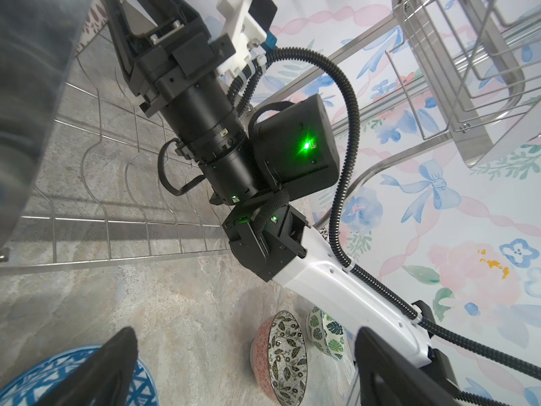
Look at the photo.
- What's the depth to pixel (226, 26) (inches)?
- 8.2 in.
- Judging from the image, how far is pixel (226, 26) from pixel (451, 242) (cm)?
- 77.0 cm.
